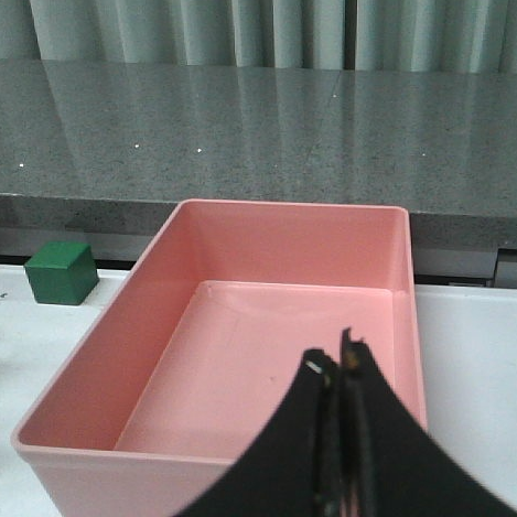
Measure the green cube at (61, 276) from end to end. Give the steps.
True size ~ 6.8 cm
Endpoints: (61, 241), (61, 303)
Apparent size = 303 - 241 = 62 px
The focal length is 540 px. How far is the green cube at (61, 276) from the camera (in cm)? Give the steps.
Depth = focal length * true size / apparent size = 540 * 6.8 / 62 = 59.2 cm
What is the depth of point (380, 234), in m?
0.569
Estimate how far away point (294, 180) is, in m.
0.650
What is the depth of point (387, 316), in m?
0.565
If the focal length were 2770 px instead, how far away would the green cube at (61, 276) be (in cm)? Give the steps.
Depth = focal length * true size / apparent size = 2770 * 6.8 / 62 = 303.8 cm
